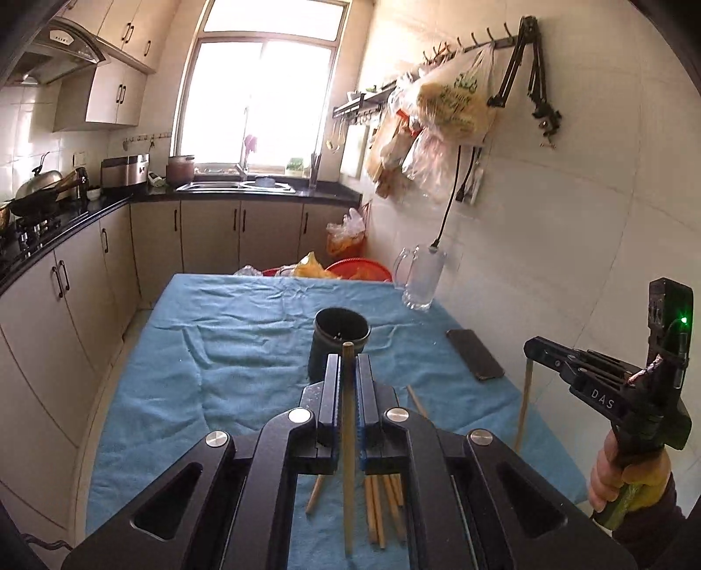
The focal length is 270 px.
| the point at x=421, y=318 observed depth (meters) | 0.632 |
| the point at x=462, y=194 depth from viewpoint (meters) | 0.746 |
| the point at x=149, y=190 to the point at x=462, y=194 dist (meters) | 1.735 |
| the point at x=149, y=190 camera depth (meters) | 1.273 |
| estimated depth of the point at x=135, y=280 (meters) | 1.343 |
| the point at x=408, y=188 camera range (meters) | 1.073 |
